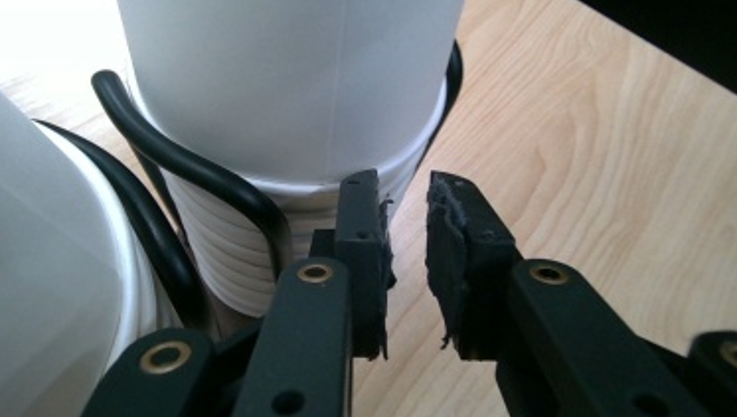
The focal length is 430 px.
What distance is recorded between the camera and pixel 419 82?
0.317 ft

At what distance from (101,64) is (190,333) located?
0.274 m

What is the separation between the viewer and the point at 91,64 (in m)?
0.264

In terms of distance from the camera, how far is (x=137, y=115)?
99mm

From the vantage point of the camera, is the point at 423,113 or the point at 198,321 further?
the point at 423,113

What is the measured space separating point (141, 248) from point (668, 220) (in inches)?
12.39

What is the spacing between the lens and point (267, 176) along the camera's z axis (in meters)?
0.098

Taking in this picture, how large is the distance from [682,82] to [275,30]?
0.414 metres

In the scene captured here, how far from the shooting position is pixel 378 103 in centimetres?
9.2

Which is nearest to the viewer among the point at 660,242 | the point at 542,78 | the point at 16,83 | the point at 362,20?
the point at 362,20

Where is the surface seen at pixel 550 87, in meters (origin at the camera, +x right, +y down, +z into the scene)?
(0.140, -0.093, 0.331)

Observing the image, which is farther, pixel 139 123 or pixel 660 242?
pixel 660 242

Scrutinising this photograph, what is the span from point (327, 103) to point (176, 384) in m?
0.057

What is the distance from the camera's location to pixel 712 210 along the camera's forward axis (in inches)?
11.65

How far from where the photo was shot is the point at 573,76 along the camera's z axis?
34.3 centimetres

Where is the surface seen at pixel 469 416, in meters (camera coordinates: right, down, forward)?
(0.047, 0.097, 0.201)

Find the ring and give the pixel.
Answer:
(190, 172)

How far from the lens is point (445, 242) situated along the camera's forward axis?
0.094m
